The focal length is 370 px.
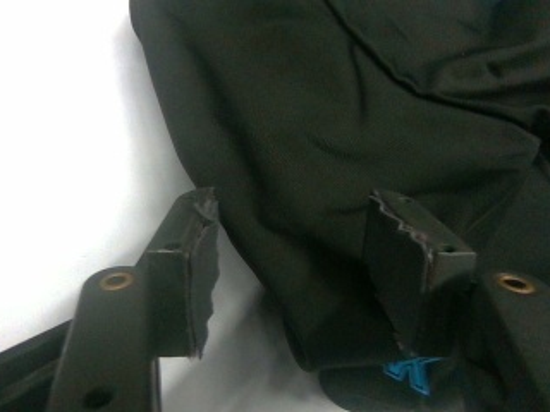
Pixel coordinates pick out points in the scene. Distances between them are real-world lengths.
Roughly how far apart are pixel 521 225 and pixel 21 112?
231 millimetres

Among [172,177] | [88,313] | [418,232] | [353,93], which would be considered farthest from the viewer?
[353,93]

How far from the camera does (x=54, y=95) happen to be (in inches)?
6.48

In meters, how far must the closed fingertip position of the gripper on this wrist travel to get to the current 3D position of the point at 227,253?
0.031

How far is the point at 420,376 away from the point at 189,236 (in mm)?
77

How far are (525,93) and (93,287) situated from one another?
0.821 ft

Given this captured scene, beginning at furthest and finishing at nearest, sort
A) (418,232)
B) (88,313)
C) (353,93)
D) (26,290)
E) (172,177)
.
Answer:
1. (353,93)
2. (172,177)
3. (26,290)
4. (418,232)
5. (88,313)

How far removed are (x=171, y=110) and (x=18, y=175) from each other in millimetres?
66

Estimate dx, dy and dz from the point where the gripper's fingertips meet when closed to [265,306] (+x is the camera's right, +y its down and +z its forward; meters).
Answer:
(-0.008, 0.030, 0.026)

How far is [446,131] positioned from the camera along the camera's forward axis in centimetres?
19.0

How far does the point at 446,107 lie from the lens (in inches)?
7.86

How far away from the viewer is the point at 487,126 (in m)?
0.201

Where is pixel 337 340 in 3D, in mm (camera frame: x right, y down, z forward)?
(16, 35, 96)

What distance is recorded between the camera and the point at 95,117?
16.4 cm

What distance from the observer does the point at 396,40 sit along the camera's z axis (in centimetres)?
21.1

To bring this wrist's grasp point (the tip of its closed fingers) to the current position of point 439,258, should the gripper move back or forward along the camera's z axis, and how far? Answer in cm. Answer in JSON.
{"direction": "back", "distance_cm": 4.2}

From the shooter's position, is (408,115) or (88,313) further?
(408,115)

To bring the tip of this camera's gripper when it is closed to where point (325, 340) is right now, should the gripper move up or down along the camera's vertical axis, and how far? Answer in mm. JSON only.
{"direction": "down", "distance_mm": 27}

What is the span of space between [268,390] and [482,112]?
181 millimetres

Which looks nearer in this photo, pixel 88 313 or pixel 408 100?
pixel 88 313

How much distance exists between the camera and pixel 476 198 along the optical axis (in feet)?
0.580

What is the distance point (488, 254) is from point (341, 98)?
9.6 centimetres

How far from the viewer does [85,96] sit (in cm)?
16.8

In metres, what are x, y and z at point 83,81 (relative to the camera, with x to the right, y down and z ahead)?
(-0.091, -0.059, 0.172)

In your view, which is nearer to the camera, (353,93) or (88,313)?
(88,313)

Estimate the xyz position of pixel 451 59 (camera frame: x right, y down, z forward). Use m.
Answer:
(0.101, -0.085, 0.219)

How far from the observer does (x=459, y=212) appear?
0.555 feet
